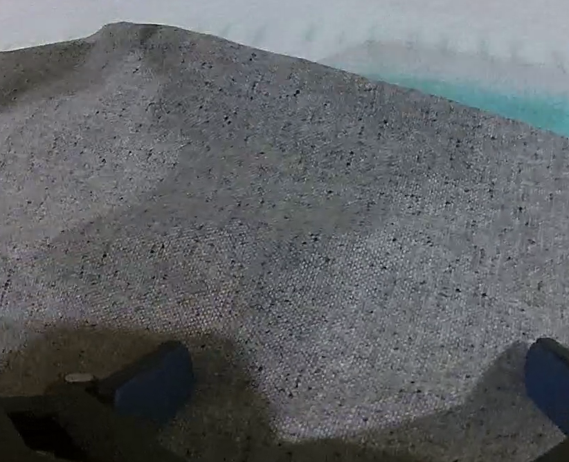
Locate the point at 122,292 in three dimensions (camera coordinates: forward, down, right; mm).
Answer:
(155, 19, -51)

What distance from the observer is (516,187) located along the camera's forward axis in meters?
0.158

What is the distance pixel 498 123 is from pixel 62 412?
166 mm

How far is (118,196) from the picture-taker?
0.577 ft

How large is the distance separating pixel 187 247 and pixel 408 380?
7.8 centimetres

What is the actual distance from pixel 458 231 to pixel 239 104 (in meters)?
0.094

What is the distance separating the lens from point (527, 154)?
0.541ft

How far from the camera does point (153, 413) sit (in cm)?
10.5

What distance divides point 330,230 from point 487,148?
0.064 meters

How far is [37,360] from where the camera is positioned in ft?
0.471

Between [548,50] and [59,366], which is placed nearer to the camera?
[59,366]

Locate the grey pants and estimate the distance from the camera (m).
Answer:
[288,204], 0.166 m

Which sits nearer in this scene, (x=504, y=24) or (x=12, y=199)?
(x=12, y=199)

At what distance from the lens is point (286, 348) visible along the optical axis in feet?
0.459

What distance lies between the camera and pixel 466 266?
14.6cm

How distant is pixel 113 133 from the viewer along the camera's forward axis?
19.3cm

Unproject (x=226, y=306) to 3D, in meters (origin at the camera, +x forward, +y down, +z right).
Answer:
(0.149, 0.022, -0.017)

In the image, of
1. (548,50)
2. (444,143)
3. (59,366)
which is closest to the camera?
(59,366)
